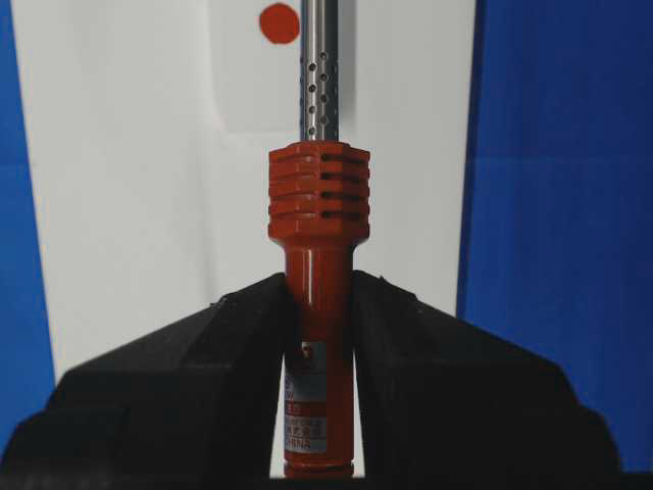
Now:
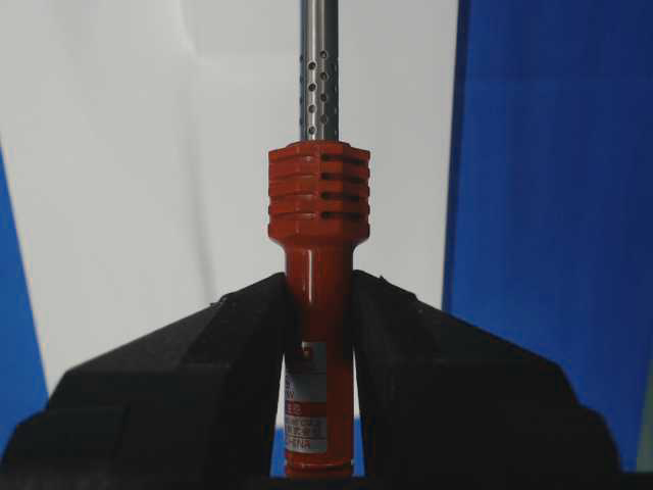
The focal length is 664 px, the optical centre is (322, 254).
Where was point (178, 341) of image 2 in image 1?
on the gripper
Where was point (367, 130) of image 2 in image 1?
[385, 205]
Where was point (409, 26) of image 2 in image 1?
[426, 109]
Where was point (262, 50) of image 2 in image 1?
[287, 130]
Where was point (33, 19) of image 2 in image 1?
[75, 100]
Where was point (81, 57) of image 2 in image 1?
[118, 135]
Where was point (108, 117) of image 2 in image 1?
[140, 190]
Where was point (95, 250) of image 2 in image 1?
[121, 316]
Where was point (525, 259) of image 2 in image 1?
[537, 330]
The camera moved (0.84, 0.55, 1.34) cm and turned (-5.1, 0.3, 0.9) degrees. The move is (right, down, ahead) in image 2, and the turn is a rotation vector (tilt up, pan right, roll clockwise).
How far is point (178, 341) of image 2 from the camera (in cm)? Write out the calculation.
Match in image 1: it moves with the camera, so can't triangulate
Depth by eye ≈ 9.3 cm
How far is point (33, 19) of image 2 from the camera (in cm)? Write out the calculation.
Match in image 1: (75, 100)
Lens distortion: small
With the camera's turn undone = (75, 100) rotated by (5.1, -0.3, -0.9) degrees = (62, 40)
Shift in x = 62 - 33 = 29 px
Pixels from centre = 62 - 322 = -260 px
Depth = (focal length · move right - pixels from centre · move ahead) / shift = (664 · 0.84 - (-260) · 1.34) / 29 = (557.76 - (-348.4)) / 29 = 906.16 / 29 = 31.2 cm
